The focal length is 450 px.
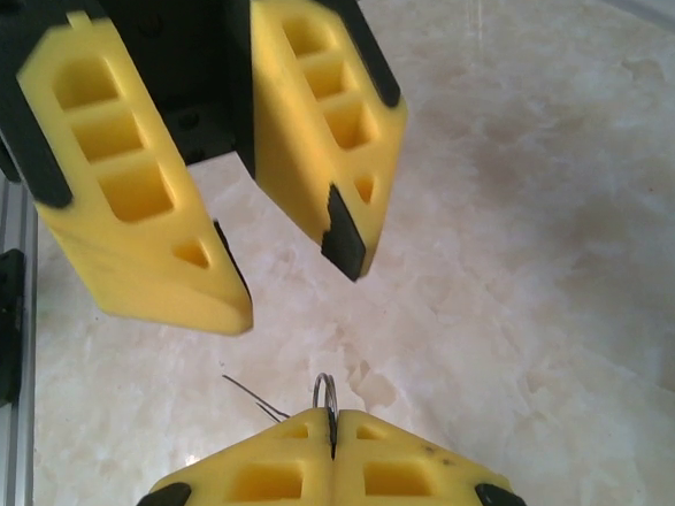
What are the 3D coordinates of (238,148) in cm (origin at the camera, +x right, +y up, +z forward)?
(-3.3, 3.4, 14.9)

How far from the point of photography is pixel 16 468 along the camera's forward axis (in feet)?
1.186

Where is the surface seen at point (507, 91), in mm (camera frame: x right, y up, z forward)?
(175, 166, 467)

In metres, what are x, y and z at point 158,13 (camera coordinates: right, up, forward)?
(-0.044, 0.059, 0.111)

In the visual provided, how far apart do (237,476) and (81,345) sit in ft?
1.380

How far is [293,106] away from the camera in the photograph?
0.325ft

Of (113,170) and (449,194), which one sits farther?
(449,194)

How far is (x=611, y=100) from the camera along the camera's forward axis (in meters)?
0.424

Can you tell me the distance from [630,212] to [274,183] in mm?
335

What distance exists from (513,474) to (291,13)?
0.281 meters

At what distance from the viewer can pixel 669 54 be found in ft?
1.438

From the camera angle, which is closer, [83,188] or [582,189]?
[83,188]

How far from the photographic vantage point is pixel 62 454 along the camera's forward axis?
35.8 cm

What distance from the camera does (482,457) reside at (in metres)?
0.283

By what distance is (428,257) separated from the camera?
37.8 centimetres

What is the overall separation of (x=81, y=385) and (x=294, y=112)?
0.395 metres

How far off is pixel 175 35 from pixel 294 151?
0.154ft

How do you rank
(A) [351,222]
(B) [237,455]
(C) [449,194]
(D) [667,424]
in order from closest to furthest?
1. (B) [237,455]
2. (A) [351,222]
3. (D) [667,424]
4. (C) [449,194]

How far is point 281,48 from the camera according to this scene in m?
0.098

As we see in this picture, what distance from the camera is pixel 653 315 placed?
305mm

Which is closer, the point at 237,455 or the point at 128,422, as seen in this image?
the point at 237,455

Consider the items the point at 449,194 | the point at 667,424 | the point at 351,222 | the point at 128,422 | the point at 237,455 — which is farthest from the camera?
the point at 449,194

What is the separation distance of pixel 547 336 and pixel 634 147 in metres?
0.196
